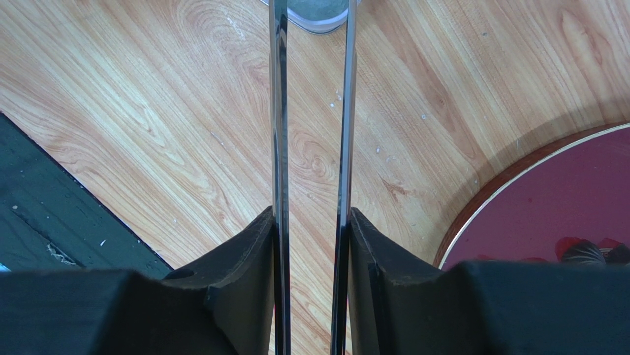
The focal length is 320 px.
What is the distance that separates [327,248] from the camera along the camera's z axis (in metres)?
0.276

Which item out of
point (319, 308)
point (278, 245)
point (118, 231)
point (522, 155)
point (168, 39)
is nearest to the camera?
point (278, 245)

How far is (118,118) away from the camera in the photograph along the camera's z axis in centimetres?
23.9

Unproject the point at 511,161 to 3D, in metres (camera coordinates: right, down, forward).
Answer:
(0.154, -0.011, 0.242)

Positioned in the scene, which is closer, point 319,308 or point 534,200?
point 534,200

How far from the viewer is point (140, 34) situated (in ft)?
0.712

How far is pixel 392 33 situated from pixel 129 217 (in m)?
0.254

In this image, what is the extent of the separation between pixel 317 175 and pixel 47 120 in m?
0.212

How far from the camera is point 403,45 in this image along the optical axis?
214 millimetres

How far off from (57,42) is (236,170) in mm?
152

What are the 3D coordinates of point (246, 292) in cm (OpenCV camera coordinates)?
(-1.4, 2.5, 6.8)

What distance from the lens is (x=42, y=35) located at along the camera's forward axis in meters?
0.219

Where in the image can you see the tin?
[318, 14]

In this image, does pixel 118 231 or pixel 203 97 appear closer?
pixel 203 97

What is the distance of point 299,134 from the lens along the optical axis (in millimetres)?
240

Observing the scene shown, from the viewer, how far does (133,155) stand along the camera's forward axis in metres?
0.250

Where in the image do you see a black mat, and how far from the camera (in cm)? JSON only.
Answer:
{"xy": [44, 214], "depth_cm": 26.8}

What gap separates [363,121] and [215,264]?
0.178 metres

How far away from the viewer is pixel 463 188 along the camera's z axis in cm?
25.2
